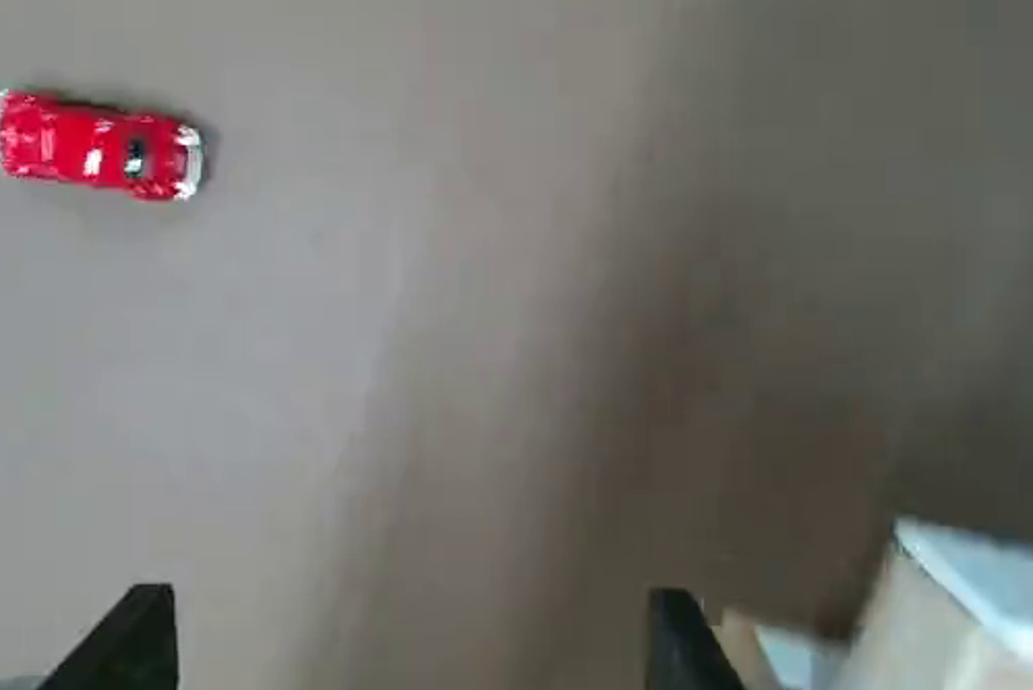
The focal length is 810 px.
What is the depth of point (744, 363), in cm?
44.6
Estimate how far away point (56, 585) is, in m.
0.510
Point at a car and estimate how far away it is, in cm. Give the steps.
Location: (98, 146)
Edges: (89, 186), (103, 107)
Span in pixels = √((103 − 89)² + (186 − 107)²) = 80 px
Actual span ≈ 4.1 cm
Distance = focal length × actual span / span in pixels = 810 × 4.1 / 80 = 41.5 cm
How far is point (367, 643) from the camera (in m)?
0.506
